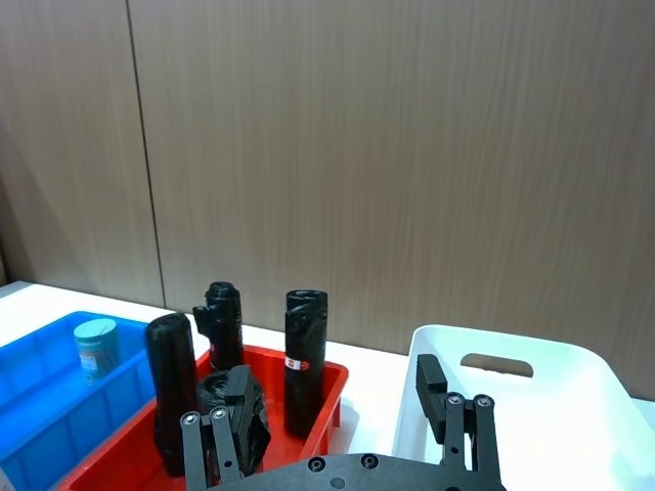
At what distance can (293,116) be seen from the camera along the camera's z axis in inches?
22.17

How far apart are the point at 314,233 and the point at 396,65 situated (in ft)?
0.835

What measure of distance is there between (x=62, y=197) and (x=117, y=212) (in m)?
0.124

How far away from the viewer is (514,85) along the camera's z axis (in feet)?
1.518

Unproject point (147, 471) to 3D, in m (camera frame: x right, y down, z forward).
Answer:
(-0.174, 0.220, 0.391)

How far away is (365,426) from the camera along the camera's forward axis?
47.5 centimetres

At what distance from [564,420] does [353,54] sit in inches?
19.56

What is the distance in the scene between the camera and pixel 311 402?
436 millimetres

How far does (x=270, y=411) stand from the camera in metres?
0.486

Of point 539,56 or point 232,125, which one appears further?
point 232,125

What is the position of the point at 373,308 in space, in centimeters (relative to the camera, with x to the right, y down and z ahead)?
(7.2, 9.4, 61.2)

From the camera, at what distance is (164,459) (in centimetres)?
39.4

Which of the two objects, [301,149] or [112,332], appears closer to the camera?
[112,332]

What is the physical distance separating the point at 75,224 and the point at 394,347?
626mm

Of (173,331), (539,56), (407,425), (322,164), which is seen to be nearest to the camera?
(173,331)

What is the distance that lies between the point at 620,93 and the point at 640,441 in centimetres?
34.6

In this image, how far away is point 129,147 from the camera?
26.26 inches

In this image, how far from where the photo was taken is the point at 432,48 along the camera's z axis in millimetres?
480

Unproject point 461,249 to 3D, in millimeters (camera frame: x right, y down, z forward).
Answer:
(182, 4, 541)

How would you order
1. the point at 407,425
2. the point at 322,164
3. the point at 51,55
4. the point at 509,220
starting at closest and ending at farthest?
the point at 407,425 → the point at 509,220 → the point at 322,164 → the point at 51,55

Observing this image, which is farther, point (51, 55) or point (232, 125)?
point (51, 55)

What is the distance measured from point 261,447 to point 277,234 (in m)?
0.411

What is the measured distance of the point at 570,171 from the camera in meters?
0.469
